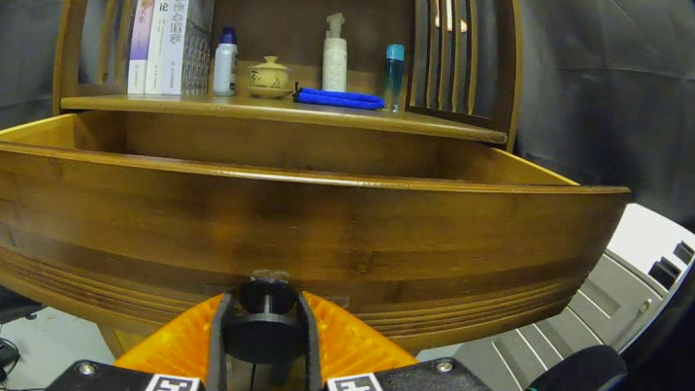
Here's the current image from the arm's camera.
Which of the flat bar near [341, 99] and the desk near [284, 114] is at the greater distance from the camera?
the flat bar
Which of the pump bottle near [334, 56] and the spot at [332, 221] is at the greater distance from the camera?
the pump bottle near [334, 56]
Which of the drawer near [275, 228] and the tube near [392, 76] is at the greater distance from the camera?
the tube
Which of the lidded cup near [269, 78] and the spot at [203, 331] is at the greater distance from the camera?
the lidded cup near [269, 78]
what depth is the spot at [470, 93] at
roughly 42 cm
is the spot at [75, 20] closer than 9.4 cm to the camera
no
